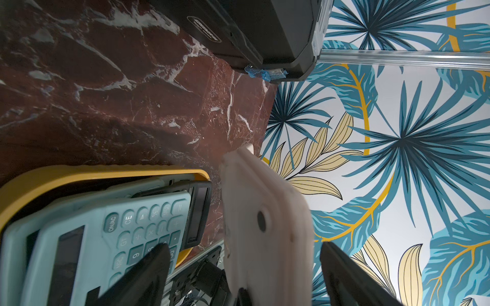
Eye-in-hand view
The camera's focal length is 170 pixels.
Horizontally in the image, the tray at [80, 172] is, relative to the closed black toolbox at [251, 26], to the left.
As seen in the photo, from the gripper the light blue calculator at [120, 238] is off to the left.
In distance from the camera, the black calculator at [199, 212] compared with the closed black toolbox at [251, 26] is farther.
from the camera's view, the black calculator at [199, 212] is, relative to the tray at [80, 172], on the right.
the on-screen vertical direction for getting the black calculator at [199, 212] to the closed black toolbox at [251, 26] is up
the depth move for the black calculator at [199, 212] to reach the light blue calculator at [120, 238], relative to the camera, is closer
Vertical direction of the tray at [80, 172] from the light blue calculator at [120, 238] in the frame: up
